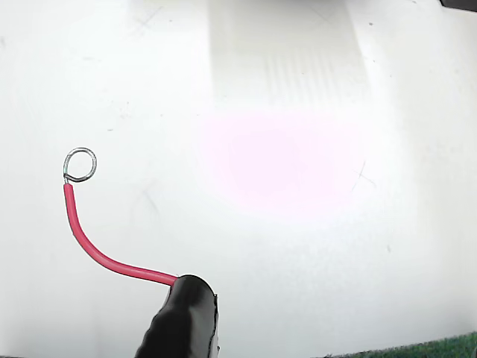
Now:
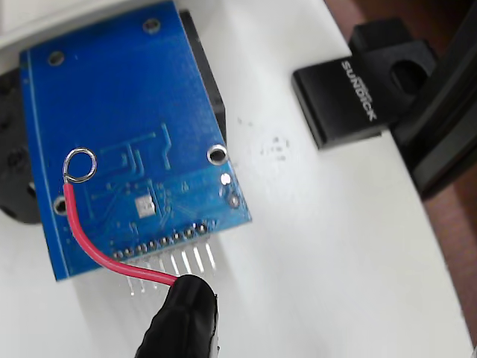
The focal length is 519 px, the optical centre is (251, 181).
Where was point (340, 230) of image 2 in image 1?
[456, 59]
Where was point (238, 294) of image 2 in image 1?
[367, 76]
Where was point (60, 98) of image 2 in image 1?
out of view
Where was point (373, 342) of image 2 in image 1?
out of view
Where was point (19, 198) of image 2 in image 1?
out of view
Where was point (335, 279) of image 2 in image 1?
[451, 91]
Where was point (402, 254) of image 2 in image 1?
out of view
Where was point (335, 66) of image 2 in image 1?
out of view
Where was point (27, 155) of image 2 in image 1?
out of view
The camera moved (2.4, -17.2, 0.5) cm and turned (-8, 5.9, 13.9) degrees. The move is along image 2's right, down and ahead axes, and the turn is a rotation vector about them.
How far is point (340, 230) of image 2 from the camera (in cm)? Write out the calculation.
Match in image 1: (456, 59)
Lens distortion: too large to triangulate
Depth by eye ≈ 28.7 cm
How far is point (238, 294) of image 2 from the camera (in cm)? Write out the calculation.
Match in image 1: (367, 76)
Lens distortion: too large to triangulate
Depth by eye ≈ 27.3 cm
